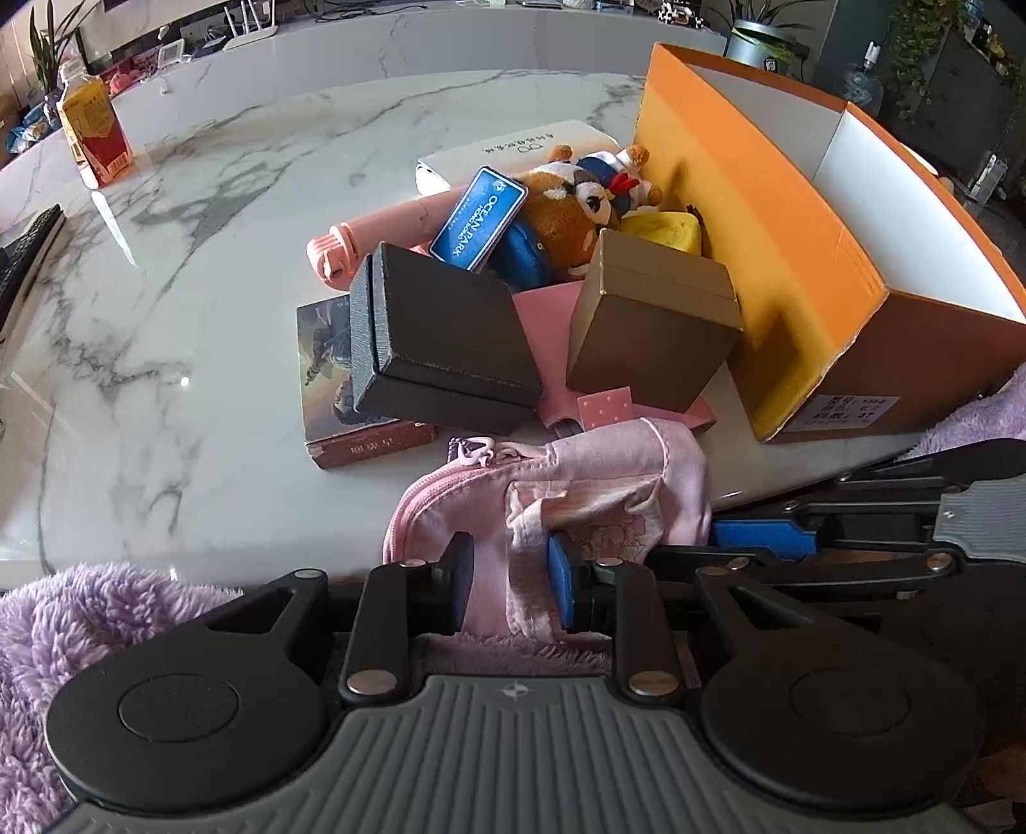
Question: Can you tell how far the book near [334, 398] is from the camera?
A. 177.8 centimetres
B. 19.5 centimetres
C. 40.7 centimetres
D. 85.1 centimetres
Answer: B.

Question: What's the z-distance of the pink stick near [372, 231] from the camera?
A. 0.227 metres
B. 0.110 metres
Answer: A.

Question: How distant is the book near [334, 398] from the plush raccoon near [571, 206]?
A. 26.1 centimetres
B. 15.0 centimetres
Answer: B.

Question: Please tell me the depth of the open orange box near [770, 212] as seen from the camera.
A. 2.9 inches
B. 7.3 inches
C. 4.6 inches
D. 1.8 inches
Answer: B.

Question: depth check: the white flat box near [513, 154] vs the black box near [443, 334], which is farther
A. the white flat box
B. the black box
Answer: A.

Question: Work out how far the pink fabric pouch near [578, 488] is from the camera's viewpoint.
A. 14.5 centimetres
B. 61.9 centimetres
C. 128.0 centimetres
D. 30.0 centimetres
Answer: A.

